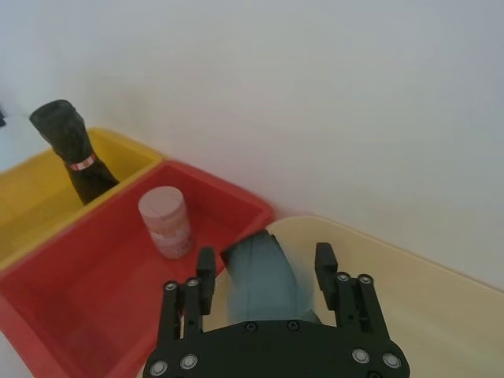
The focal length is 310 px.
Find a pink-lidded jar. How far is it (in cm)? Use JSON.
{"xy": [161, 206], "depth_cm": 33.5}
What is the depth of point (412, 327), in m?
0.30
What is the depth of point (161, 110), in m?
0.39
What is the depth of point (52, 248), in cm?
32.2
